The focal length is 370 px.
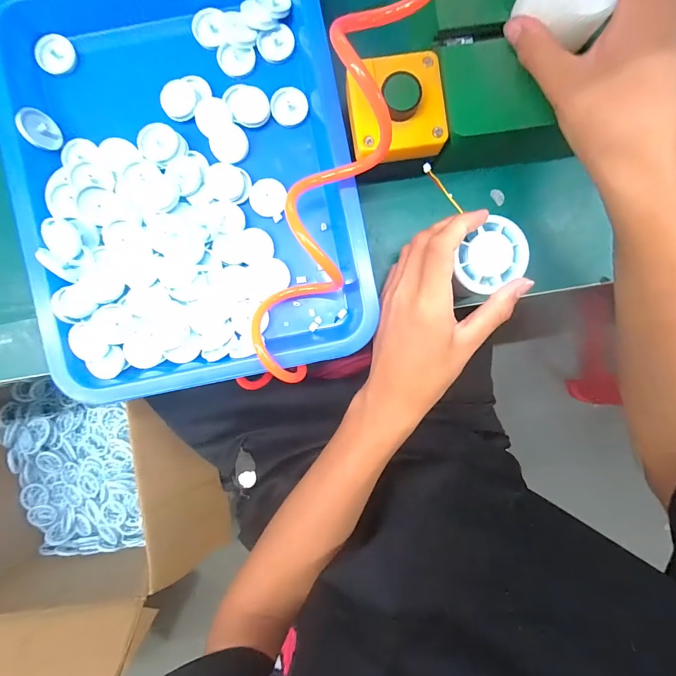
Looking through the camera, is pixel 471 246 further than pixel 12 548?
No

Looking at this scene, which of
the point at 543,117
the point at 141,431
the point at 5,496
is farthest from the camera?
the point at 5,496

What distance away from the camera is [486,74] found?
0.267m

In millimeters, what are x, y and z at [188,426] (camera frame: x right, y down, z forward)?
(-209, 124, 518)

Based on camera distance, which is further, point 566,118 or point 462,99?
point 462,99

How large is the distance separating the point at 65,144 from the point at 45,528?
902 mm

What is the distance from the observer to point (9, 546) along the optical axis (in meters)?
0.822

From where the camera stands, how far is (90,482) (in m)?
0.829

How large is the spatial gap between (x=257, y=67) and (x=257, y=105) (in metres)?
0.038

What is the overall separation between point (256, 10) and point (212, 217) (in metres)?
0.174

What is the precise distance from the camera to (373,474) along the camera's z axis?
11.67 inches

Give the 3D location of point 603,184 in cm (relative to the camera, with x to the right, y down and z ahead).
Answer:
(17.2, -10.0, 24.0)

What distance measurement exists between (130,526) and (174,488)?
9.89 inches

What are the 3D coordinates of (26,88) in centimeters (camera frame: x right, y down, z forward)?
(-25.6, -20.5, 30.4)

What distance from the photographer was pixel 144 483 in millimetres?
642

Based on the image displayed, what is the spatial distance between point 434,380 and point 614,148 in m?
0.180

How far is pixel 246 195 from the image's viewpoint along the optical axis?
31.4 centimetres

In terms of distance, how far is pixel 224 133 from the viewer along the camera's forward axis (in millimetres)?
310

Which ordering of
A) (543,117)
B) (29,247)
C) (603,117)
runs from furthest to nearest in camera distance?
(29,247), (543,117), (603,117)

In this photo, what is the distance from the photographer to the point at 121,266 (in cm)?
29.1

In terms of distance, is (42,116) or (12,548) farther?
(12,548)

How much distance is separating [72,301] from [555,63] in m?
0.381

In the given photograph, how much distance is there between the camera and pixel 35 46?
12.02 inches
